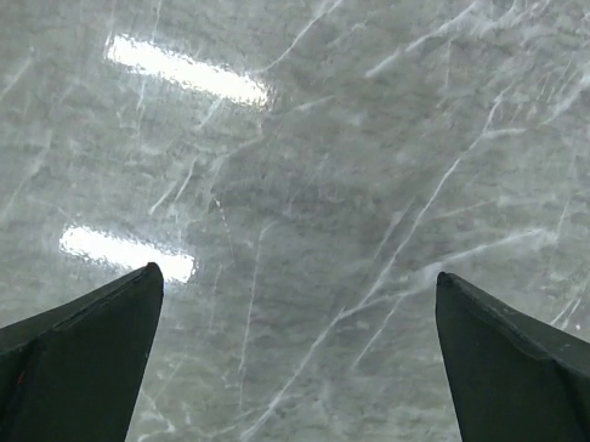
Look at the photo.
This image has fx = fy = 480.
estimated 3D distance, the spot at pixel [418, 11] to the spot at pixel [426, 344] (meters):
0.210
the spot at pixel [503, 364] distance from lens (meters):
0.095
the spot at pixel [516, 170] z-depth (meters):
0.300
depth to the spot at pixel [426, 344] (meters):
0.314
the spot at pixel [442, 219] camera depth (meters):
0.301
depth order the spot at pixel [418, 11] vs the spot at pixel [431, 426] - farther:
spot at pixel [431, 426]
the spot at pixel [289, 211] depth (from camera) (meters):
0.290
